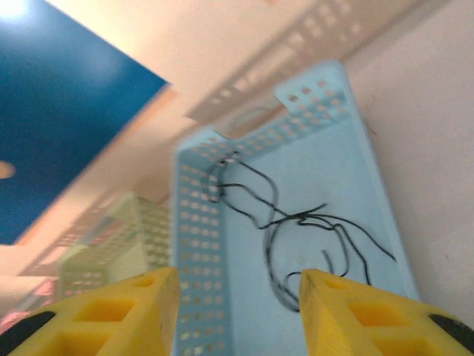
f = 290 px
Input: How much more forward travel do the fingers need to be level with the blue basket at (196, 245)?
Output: 18.8 centimetres.
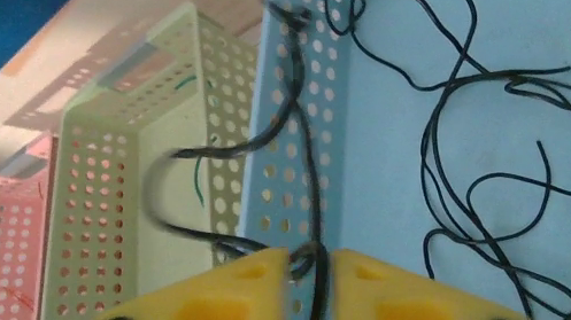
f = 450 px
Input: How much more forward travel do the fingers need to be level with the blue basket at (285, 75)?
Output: 18.9 centimetres.
